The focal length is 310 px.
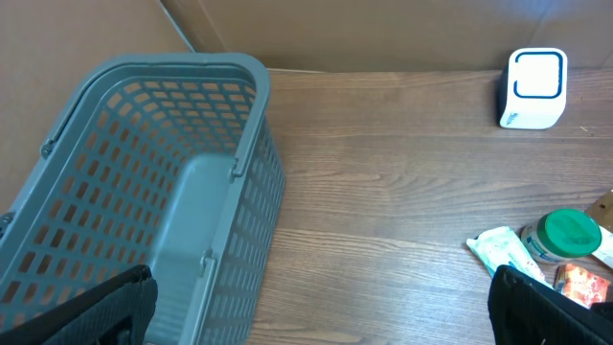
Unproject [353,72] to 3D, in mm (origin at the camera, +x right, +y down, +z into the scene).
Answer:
(108, -235, 723)

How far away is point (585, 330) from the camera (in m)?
0.062

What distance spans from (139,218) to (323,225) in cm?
33.8

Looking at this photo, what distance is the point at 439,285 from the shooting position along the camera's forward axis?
1.647 feet

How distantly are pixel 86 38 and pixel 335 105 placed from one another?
483 mm

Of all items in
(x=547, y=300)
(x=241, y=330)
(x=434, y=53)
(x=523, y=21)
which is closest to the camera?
(x=547, y=300)

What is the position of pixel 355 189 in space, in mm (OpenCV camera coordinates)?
(93, 31, 599)

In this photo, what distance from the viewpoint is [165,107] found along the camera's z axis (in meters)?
0.536

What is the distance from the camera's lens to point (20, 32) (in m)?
0.446

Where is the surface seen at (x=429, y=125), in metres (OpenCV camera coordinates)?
(0.245, -0.097, 0.624)

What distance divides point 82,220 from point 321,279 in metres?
0.386

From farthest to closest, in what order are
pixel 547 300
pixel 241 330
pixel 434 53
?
pixel 434 53
pixel 241 330
pixel 547 300

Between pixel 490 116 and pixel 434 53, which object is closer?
pixel 490 116

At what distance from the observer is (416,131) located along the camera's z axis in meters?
0.624

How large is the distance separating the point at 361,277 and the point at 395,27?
482 millimetres

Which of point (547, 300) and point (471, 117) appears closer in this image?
point (547, 300)

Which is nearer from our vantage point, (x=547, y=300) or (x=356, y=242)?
(x=547, y=300)

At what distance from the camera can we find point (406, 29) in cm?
61.4

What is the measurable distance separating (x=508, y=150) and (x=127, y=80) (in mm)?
663

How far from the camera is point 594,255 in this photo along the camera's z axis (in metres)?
0.467

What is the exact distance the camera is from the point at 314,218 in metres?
0.591

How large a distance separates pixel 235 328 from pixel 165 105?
1.235 feet

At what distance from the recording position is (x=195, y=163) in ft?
2.227
